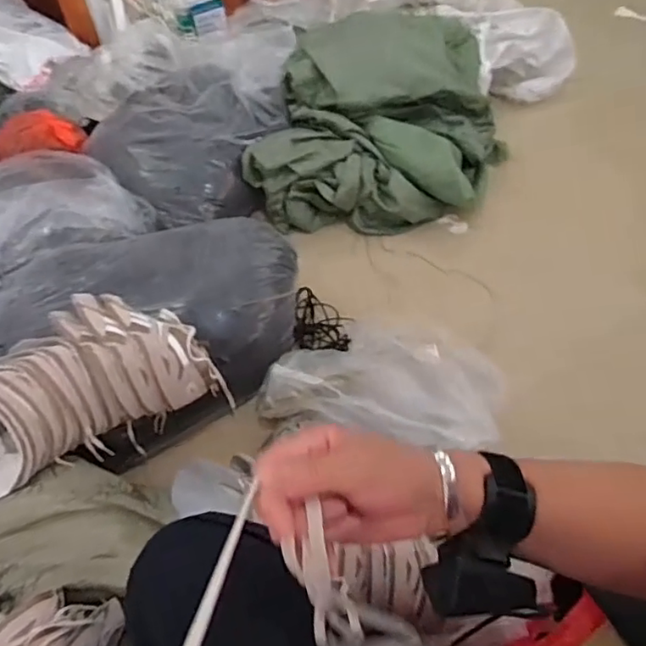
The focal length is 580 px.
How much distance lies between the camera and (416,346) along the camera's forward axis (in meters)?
1.121

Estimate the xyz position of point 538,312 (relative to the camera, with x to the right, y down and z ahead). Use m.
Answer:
(0.661, -0.032, 1.782)

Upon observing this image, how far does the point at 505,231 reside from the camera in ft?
5.812

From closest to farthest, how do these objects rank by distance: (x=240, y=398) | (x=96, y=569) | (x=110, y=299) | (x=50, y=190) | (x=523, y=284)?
(x=96, y=569) → (x=110, y=299) → (x=240, y=398) → (x=50, y=190) → (x=523, y=284)

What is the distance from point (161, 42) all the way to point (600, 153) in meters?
1.227

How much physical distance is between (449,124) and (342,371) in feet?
2.444

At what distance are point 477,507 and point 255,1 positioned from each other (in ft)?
6.802

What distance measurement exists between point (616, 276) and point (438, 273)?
0.634 metres

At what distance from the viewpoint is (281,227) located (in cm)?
136.4

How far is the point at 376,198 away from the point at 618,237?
2.325 feet

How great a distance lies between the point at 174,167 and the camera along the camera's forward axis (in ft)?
4.149

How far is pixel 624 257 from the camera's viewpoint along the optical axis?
1544mm

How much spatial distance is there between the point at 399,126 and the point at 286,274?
536mm

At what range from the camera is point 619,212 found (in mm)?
1518

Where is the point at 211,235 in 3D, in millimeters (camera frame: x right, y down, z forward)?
(-213, -168, 1112)

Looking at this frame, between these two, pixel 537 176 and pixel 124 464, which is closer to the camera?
pixel 124 464

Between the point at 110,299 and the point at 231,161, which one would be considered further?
the point at 231,161

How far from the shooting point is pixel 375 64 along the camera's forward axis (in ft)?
4.686

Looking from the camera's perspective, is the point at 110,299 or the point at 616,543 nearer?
the point at 616,543

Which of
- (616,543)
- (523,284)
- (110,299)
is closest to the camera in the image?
(616,543)

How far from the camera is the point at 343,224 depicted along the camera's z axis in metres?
1.346

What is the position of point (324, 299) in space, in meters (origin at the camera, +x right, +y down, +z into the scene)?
(0.003, -0.049, 1.230)

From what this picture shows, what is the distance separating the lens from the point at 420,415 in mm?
949
